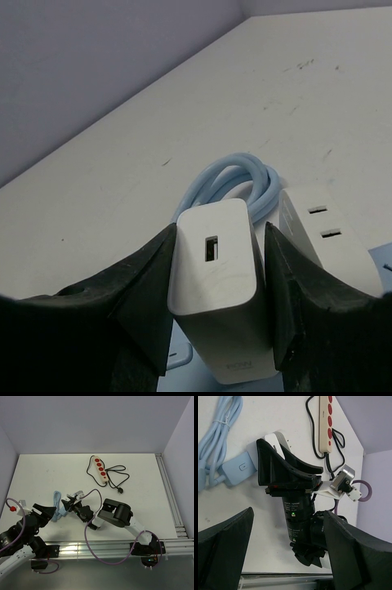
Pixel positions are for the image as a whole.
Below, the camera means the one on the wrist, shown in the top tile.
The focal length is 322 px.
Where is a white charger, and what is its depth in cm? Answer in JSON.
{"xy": [217, 302], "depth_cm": 10.8}
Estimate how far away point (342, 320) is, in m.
0.04
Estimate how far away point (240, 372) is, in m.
0.15
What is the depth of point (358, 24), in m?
0.45
